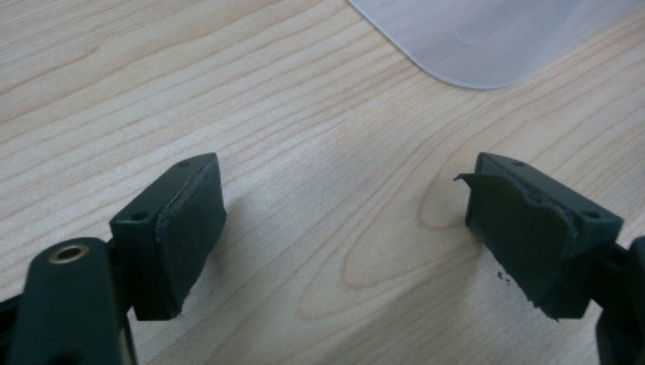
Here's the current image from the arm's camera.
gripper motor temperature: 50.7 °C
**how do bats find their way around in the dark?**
Most bats use echolocation, making calls and listening for the echoes.

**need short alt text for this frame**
Open black gripper over a wood-grain table

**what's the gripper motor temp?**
50.7 °C

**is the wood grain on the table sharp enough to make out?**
Yes, clearly visible

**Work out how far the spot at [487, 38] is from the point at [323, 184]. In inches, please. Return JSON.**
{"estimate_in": 3.8}

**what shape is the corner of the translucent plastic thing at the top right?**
It's rounded rather than sharp.

